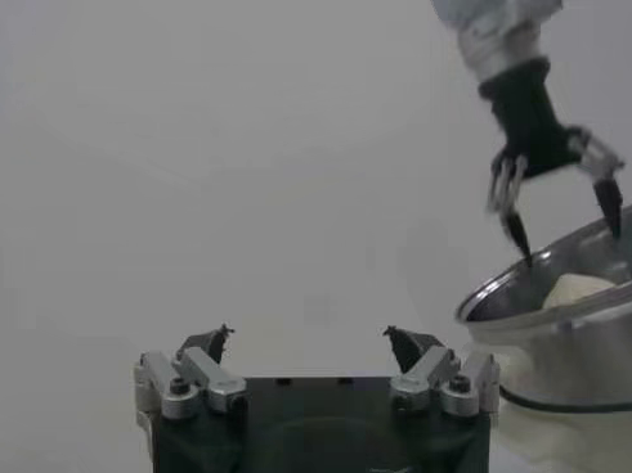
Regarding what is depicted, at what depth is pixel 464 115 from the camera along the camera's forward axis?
717 mm

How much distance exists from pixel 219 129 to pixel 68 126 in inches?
8.33

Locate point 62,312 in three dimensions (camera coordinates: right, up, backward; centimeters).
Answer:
(-34.8, -10.5, -55.3)

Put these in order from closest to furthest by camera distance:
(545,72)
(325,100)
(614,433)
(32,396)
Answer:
(614,433) < (545,72) < (32,396) < (325,100)

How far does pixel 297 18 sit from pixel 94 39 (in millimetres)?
307

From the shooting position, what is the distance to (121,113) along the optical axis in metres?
0.590

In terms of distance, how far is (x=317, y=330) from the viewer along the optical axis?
0.625 m

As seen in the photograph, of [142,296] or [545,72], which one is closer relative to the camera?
[545,72]

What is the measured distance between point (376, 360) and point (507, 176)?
0.330 meters

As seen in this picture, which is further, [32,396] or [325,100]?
[325,100]

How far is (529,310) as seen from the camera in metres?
0.481

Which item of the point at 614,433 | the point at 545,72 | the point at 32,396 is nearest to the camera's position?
the point at 614,433

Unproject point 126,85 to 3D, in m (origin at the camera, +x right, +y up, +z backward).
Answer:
(-0.275, 0.219, -0.595)

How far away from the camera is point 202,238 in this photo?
601 millimetres

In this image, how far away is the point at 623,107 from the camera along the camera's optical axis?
0.773 m

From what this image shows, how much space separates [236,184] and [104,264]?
0.711 ft

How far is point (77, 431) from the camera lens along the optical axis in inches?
21.39

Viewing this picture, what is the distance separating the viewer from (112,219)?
1.890ft

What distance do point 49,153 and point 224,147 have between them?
24.4cm

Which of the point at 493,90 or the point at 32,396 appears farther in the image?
the point at 32,396

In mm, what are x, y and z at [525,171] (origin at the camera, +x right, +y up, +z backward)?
(203, 63, -427)

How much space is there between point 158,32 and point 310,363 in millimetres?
538

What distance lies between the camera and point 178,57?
2.022ft
